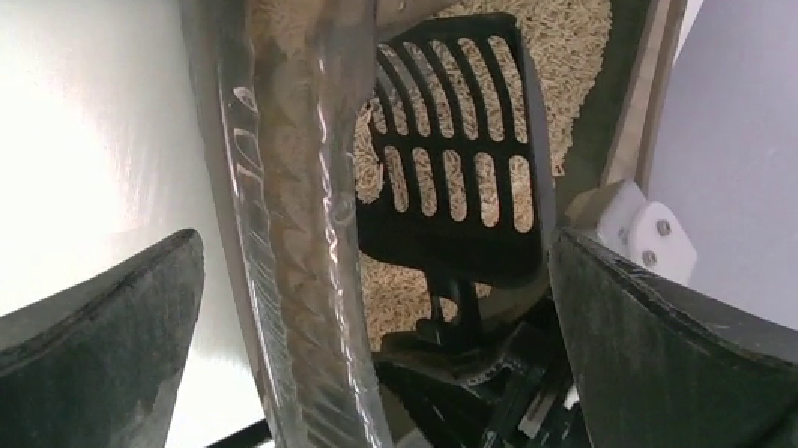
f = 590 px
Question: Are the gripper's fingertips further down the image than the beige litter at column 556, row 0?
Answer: yes

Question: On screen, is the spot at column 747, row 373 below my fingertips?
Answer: yes

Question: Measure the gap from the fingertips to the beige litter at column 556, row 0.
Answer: 206 millimeters

